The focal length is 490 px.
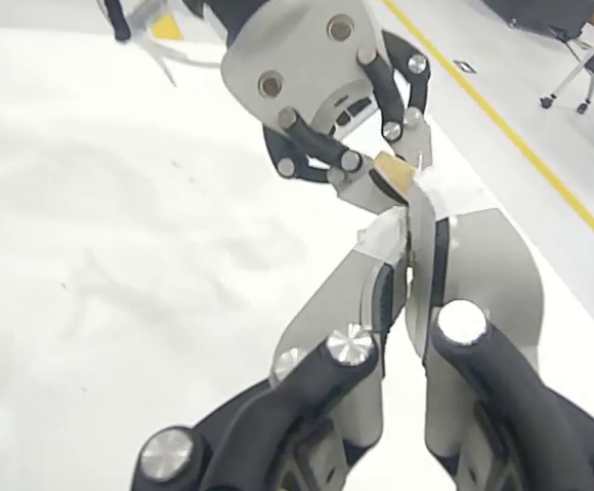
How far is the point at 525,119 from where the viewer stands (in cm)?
246.8

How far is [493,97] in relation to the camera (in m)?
2.529

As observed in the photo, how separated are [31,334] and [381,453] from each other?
9.25 inches

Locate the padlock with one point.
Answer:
(396, 171)

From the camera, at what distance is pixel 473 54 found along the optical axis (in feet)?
9.471

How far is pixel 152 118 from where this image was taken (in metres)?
0.491

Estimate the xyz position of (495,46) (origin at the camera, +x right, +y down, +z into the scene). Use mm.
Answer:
(1402, -1413, 3192)

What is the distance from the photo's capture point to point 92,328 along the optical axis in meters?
0.338

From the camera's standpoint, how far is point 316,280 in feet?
1.364

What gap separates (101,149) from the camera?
44.6 cm

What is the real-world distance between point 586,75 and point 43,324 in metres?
4.150

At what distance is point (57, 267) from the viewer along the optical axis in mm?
361

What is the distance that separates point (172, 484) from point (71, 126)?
1.449 feet

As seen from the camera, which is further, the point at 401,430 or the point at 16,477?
the point at 401,430

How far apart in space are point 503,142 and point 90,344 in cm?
224.3

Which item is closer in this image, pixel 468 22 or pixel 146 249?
pixel 146 249

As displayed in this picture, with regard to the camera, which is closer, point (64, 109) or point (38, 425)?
point (38, 425)

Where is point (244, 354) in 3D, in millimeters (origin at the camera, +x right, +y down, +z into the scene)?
(-35, 75, 354)
